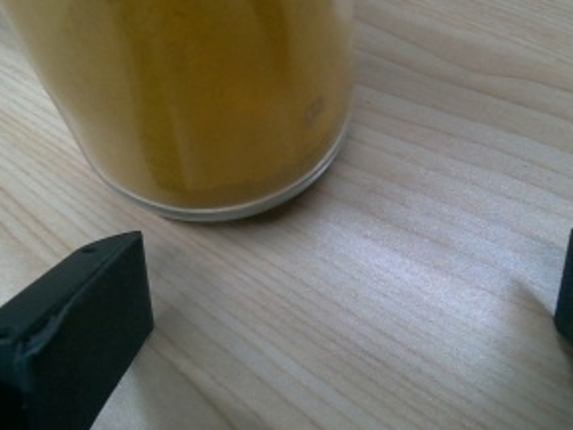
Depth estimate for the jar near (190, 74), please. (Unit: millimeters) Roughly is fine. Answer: Around 72mm.
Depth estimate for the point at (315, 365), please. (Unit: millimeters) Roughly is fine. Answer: Around 97mm.
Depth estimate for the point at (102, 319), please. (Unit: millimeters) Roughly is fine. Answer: Around 70mm.
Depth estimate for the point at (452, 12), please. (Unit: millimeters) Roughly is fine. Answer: Around 141mm.
